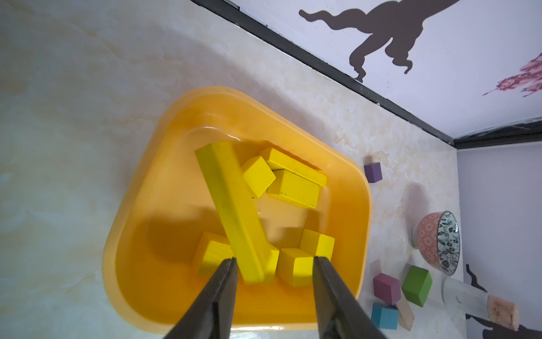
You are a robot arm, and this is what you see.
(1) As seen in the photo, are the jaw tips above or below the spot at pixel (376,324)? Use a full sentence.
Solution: The jaw tips appear above the spot at pixel (376,324) in the photo.
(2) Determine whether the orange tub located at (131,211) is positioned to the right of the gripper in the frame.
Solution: No
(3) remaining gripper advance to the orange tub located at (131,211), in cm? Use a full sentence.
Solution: Only counting the approach direction, the orange tub located at (131,211) is forward of the fingertip plane by 2.8 centimeters.
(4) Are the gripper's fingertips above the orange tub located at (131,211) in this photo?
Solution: No.
